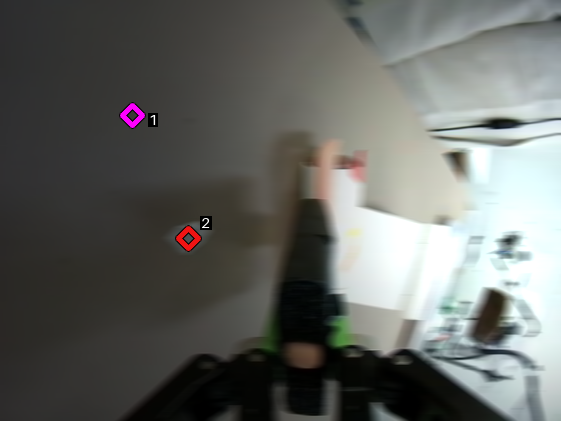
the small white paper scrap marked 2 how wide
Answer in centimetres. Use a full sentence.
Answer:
The estimated width of the small white paper scrap marked 2 is 2.2 centimeters.
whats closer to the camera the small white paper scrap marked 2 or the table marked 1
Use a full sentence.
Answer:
Looking at the small white paper scrap marked 2 and the table marked 1, the camera sits closer to the table.
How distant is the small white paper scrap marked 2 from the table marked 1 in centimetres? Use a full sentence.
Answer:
The actual distance between the table marked 1 and the small white paper scrap marked 2 is close to 7.8 centimeters.
